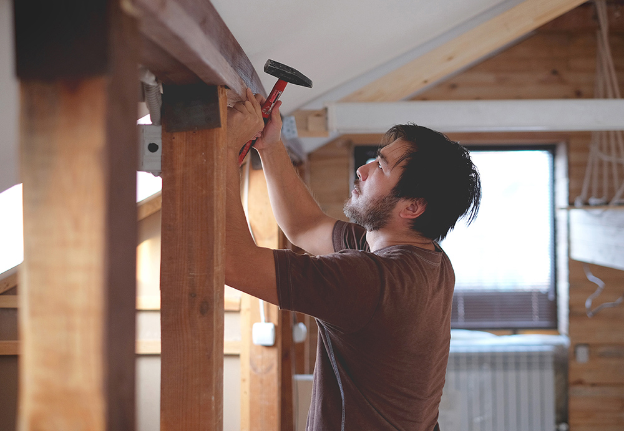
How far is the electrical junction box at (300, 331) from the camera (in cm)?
216.8
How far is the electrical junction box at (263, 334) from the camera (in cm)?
187.3
